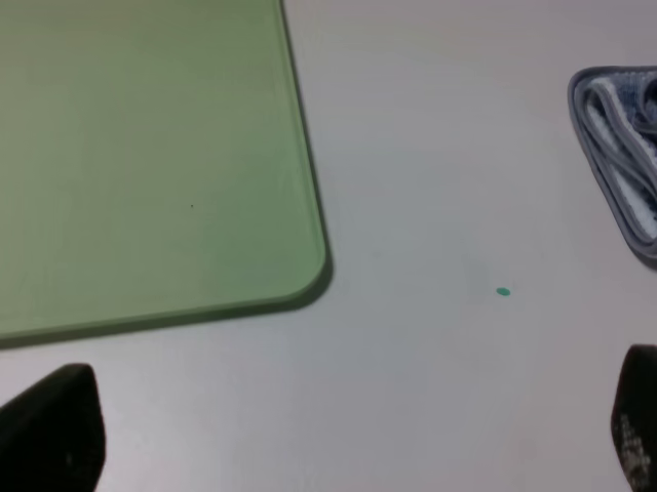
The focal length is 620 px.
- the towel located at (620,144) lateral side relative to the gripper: right
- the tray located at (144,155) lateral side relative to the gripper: left
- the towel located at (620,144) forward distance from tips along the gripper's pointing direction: 0.324m
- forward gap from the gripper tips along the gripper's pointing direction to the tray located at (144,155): 0.338m
